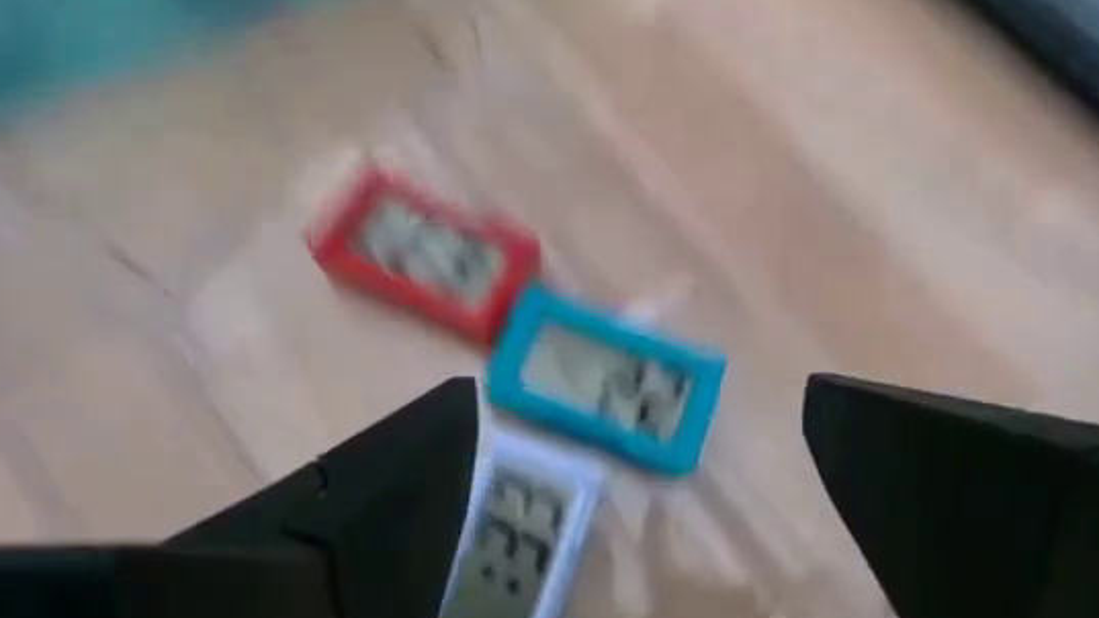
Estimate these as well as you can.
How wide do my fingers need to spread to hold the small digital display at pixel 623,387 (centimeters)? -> That'd be about 2.0 centimeters.
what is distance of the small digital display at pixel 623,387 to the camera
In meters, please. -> Estimated at 0.189 meters.
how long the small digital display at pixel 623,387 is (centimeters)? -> around 4.6 centimeters
